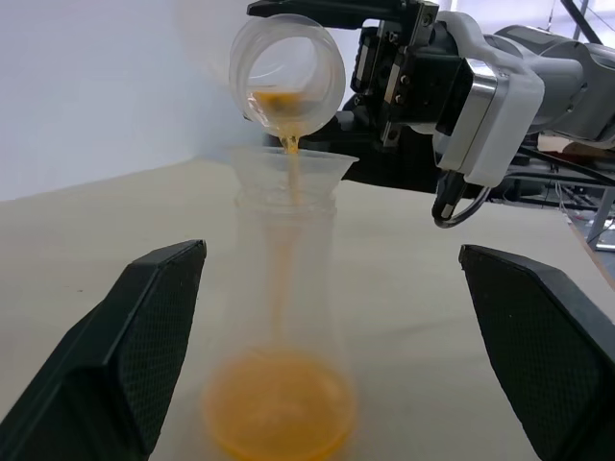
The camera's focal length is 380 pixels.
pixel column 58, row 352 vs pixel column 473, row 35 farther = pixel column 473, row 35
pixel column 466, row 29 vs pixel column 115, row 287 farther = pixel column 466, row 29
pixel column 390, row 122 vs pixel column 569, row 303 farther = pixel column 390, row 122
pixel column 336, row 56 camera distance = 17.7 centimeters
pixel column 466, row 29 / pixel column 390, row 122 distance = 5.4 centimeters
pixel column 58, row 352 to pixel column 336, row 56 straight line = 16.6 centimeters
